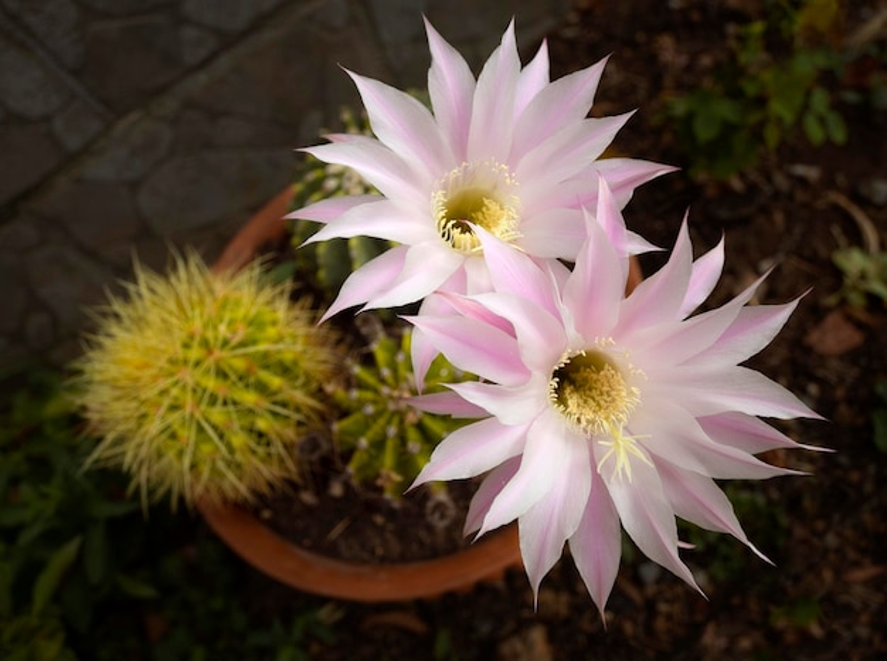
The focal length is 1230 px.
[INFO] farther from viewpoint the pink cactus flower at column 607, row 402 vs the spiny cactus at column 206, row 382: the spiny cactus
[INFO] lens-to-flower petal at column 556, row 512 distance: 38 centimeters
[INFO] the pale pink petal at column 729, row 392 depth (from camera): 38 centimeters
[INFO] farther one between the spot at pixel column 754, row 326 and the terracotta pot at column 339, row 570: the terracotta pot at column 339, row 570
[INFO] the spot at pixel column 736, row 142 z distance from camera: 69 centimeters
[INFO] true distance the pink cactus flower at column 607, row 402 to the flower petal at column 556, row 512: 4 centimeters
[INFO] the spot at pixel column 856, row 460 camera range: 70 centimeters
